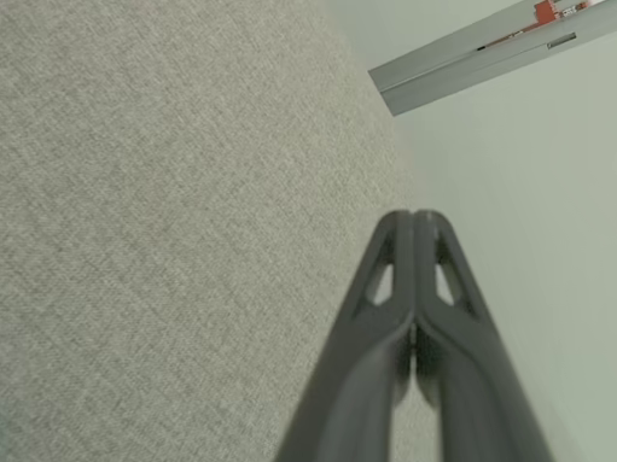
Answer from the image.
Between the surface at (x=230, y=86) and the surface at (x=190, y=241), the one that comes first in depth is the surface at (x=190, y=241).
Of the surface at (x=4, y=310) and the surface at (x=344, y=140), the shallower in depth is the surface at (x=4, y=310).
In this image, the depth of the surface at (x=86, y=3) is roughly twenty-one centimetres.
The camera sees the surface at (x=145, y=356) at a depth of twenty centimetres.
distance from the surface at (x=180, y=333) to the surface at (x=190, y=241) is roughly three centimetres
